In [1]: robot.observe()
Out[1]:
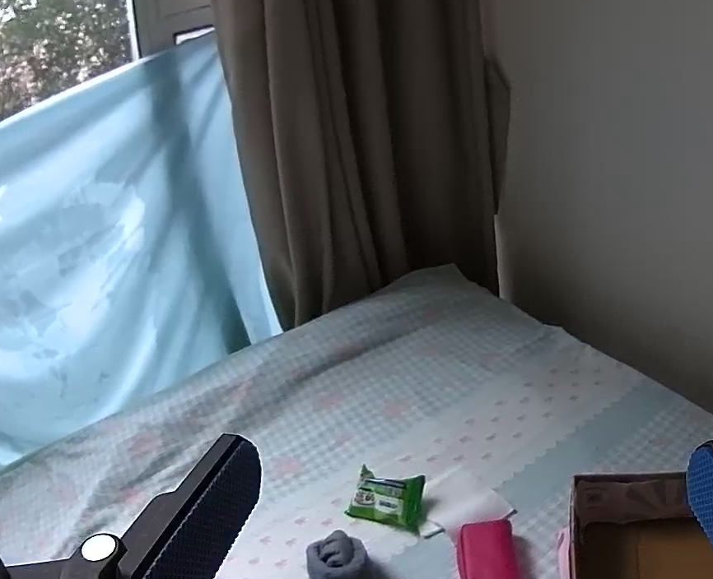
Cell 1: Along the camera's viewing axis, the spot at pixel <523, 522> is 636 mm out.
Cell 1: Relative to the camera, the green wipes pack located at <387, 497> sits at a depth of 683 mm.
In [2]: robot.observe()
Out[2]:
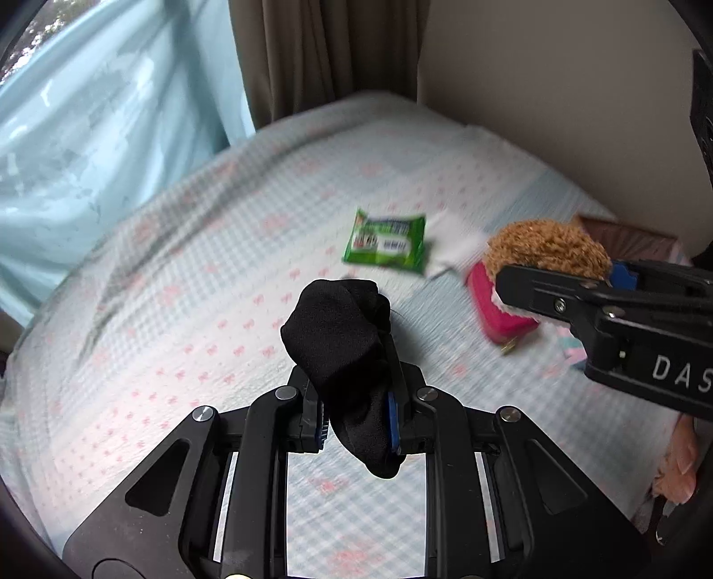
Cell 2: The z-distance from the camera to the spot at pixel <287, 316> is 363 mm.
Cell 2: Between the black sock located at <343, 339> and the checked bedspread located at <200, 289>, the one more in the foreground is the black sock.
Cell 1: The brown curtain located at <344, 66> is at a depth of 941 mm.
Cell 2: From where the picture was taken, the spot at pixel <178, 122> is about 602 mm away.
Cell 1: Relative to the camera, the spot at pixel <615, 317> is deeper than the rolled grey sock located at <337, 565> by 322 mm.
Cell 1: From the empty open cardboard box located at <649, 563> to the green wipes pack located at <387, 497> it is 373 mm.
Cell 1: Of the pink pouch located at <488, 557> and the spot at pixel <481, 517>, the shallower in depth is the pink pouch located at <488, 557>.
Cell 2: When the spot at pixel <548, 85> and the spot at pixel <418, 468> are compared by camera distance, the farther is the spot at pixel <548, 85>.
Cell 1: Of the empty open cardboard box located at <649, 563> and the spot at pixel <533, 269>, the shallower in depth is the empty open cardboard box located at <649, 563>.
